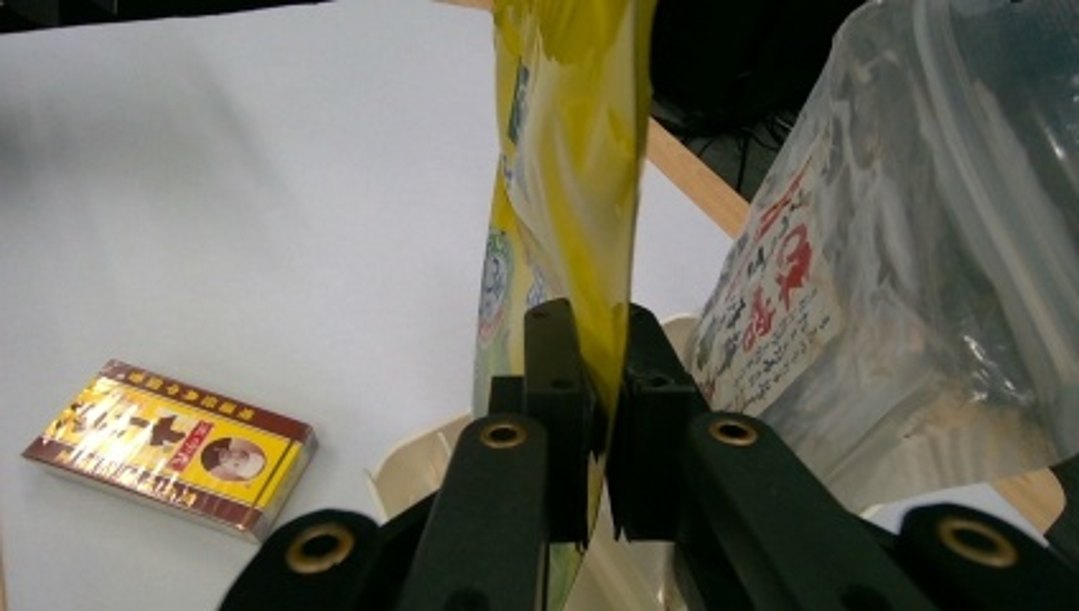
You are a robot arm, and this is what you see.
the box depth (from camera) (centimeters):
27.6
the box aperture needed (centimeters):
6.2
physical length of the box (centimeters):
12.3
